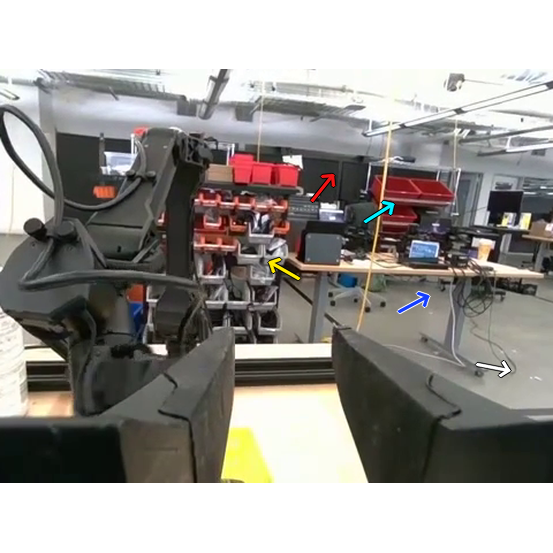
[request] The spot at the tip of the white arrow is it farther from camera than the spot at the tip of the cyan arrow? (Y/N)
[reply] N
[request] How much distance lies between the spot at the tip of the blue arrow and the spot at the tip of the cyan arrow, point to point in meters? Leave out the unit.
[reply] 1.25
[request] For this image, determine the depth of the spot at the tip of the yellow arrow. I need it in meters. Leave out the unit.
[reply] 2.27
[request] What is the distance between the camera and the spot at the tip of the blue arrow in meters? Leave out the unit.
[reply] 4.87
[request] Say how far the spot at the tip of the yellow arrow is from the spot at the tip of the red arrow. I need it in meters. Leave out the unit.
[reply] 3.09
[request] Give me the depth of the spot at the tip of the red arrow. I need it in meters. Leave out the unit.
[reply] 4.99
